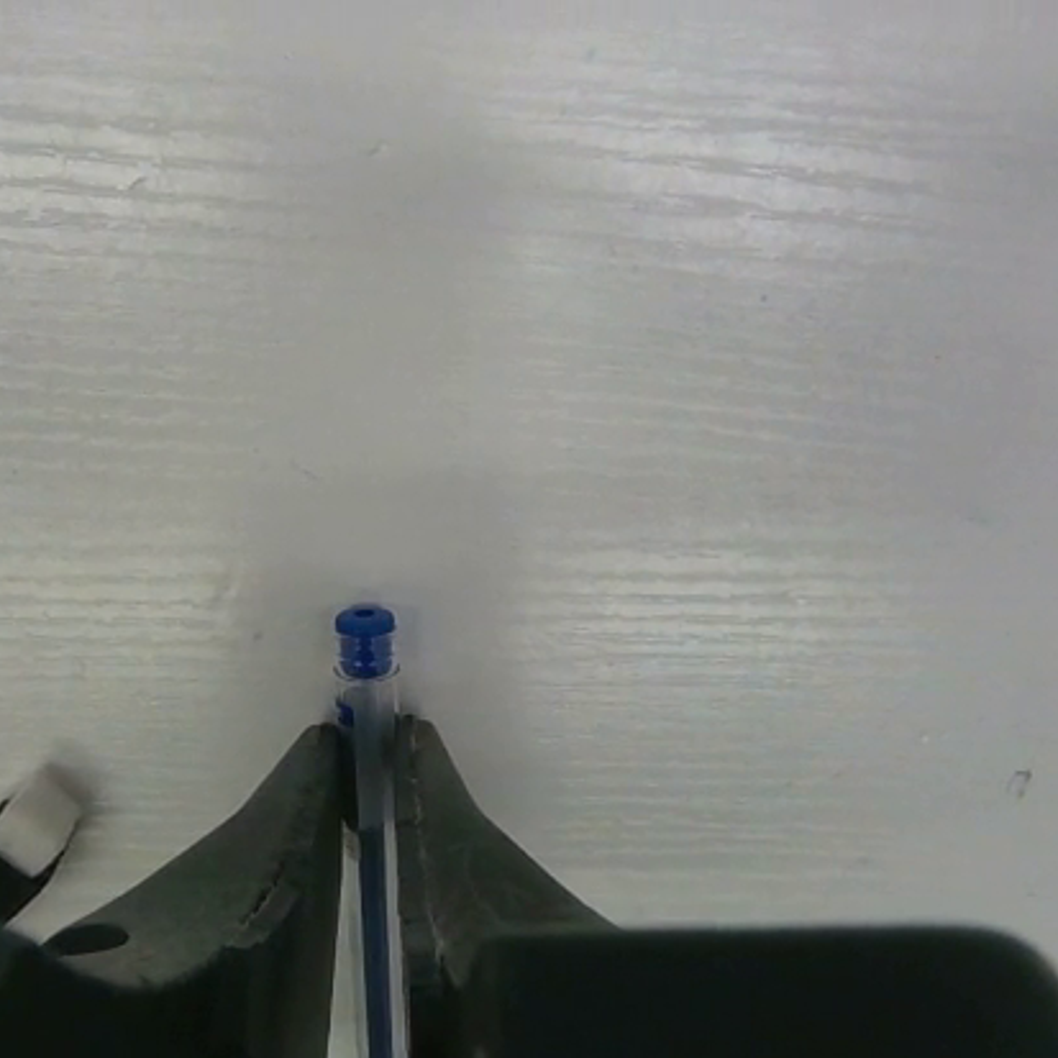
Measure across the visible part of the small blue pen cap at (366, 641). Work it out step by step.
Actual size ≈ 1.0 cm
Edges: (366, 603), (366, 677)
Size in the image = 677 - 603 = 74 px
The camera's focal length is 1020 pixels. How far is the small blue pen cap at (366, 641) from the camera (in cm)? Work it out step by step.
Depth = focal length * actual size / size in the image = 1020 * 1.0 / 74 = 13.8 cm
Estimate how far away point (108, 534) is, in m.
0.139
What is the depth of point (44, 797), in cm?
15.0
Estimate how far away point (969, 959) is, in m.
0.033
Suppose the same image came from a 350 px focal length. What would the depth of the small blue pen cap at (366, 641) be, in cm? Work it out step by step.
Depth = focal length * actual size / size in the image = 350 * 1.0 / 74 = 4.7 cm
